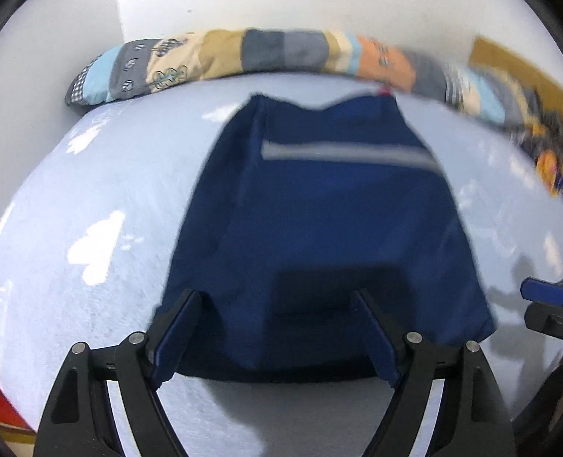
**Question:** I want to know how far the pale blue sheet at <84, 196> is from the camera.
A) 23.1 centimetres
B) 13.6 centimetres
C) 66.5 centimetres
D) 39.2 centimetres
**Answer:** A

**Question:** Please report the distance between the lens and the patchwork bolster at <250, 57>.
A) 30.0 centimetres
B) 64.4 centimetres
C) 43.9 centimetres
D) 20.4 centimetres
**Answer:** C

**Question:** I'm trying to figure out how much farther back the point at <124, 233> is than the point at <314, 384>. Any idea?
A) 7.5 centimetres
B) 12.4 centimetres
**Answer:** A

